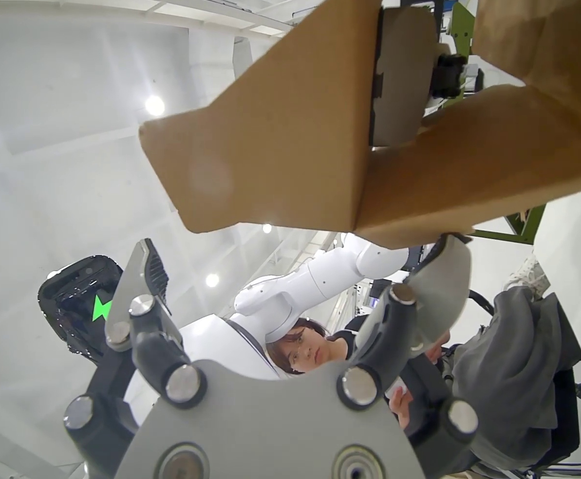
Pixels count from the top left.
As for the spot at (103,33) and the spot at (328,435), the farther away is the spot at (103,33).
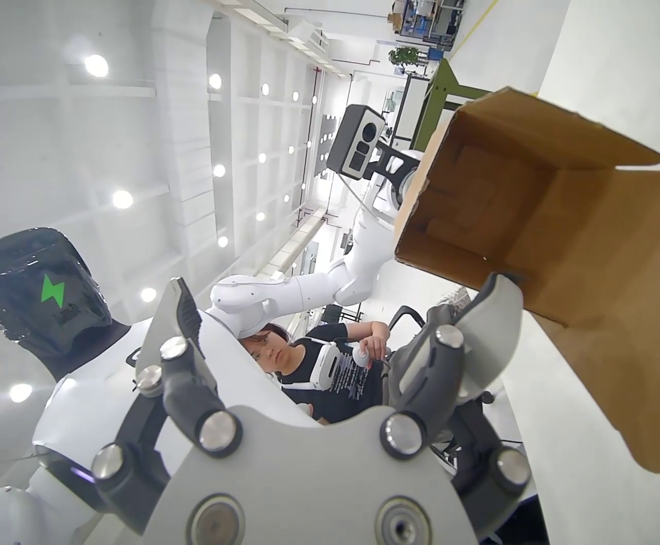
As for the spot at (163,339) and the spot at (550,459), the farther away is the spot at (550,459).
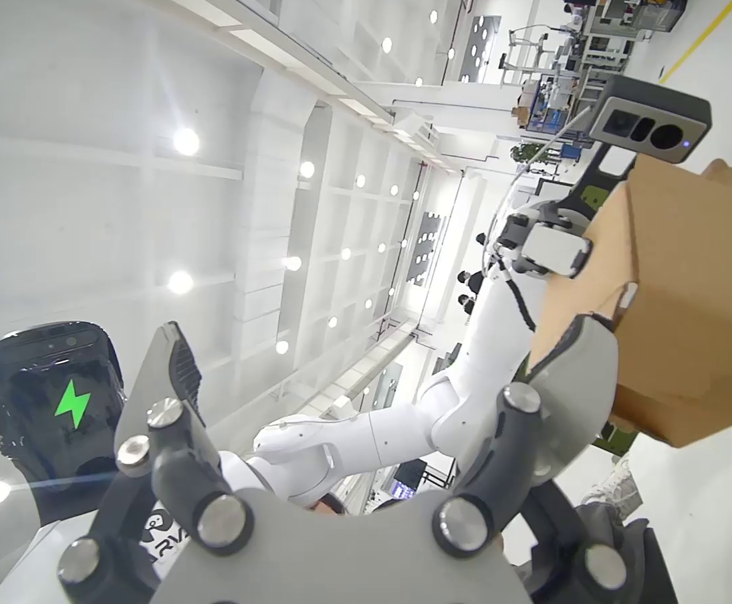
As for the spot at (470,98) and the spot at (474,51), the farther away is the spot at (474,51).
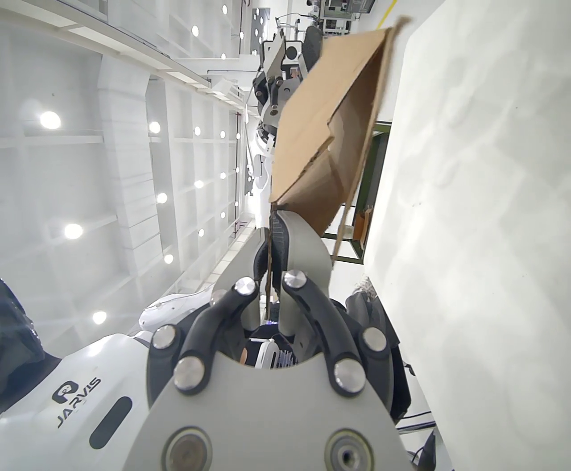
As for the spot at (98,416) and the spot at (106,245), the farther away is the spot at (106,245).
